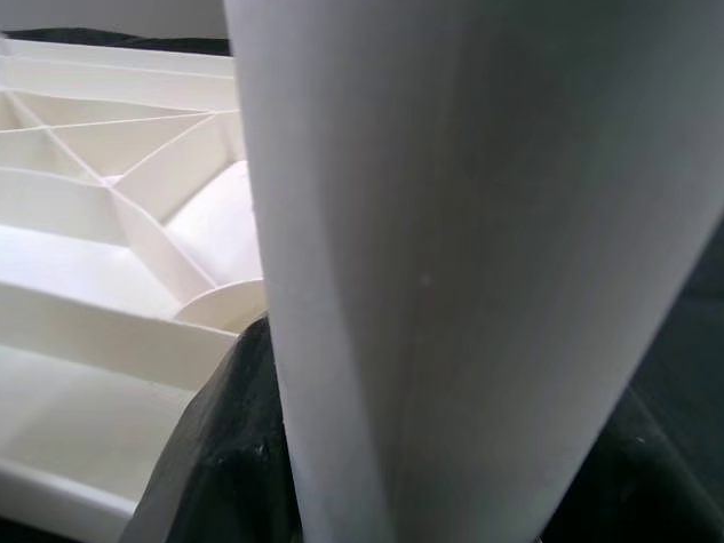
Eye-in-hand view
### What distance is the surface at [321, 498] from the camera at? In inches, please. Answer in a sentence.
The camera is separated from the surface at [321, 498] by 2.4 in.

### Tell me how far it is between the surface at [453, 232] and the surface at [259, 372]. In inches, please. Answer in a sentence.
In the real scene, the surface at [453, 232] and the surface at [259, 372] are separated by 1.4 in, point to point.

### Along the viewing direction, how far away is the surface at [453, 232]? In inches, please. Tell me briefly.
The depth of the surface at [453, 232] is 1.9 in.

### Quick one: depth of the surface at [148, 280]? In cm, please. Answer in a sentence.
From the viewpoint of this photo, the surface at [148, 280] is 15.8 cm away.

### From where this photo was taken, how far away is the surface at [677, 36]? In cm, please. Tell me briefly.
The depth of the surface at [677, 36] is 3.8 cm.

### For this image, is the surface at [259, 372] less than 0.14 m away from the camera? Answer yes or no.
yes

